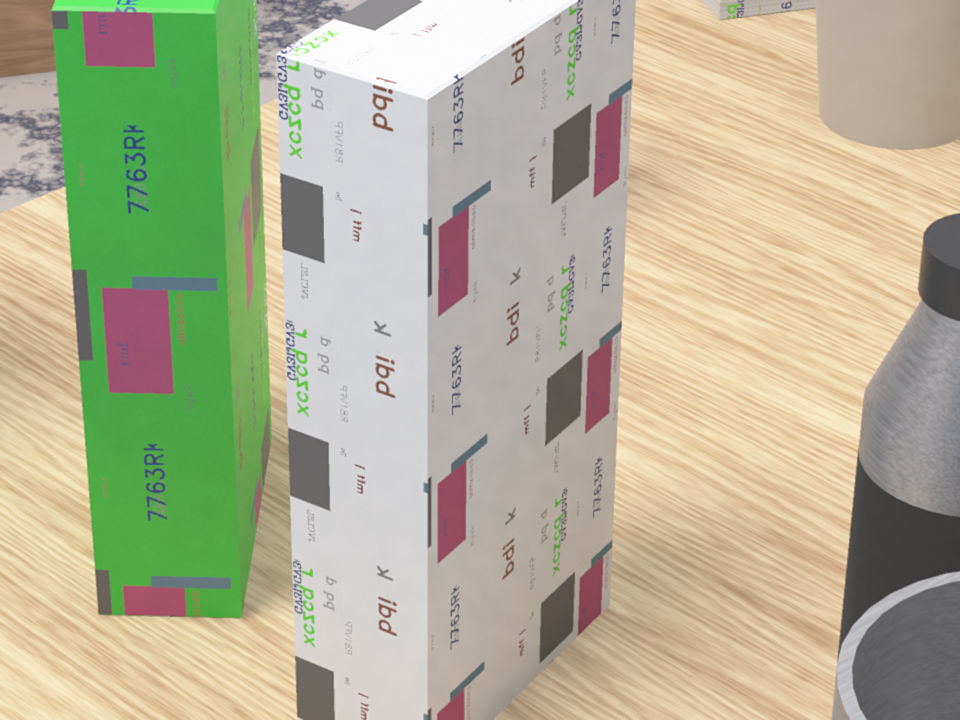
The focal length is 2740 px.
the surface at (278, 494)/the box located at (168, 294) closer to camera - the box located at (168, 294)
measured depth of the surface at (607, 463) - 710 mm
camera depth of the surface at (726, 260) - 903 mm
distance camera to the surface at (78, 227) - 671 mm
depth reading for the surface at (392, 581) - 649 mm
the surface at (58, 234) camera range - 914 mm
